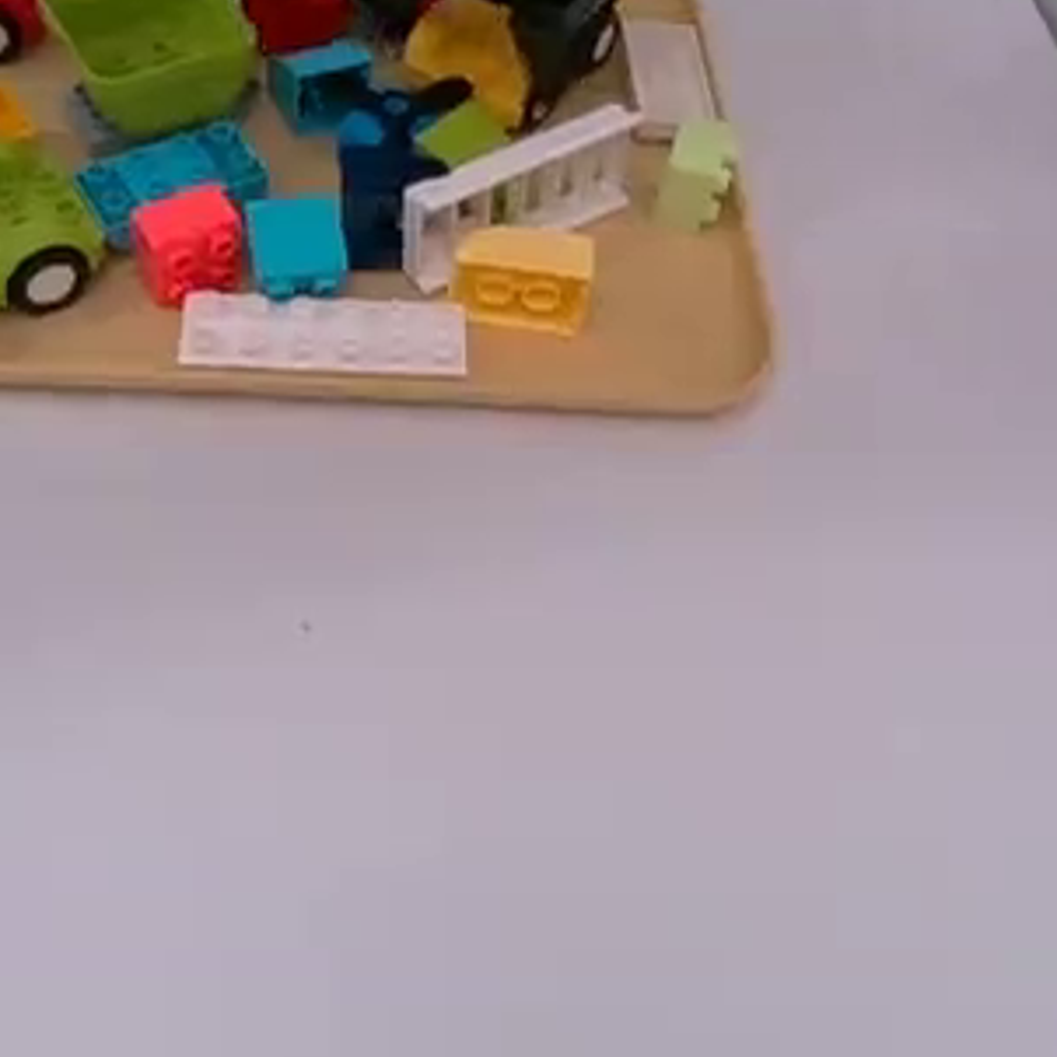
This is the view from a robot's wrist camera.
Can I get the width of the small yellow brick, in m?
0.048 m
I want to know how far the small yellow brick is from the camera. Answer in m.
0.475 m
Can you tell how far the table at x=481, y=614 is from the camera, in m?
0.417 m
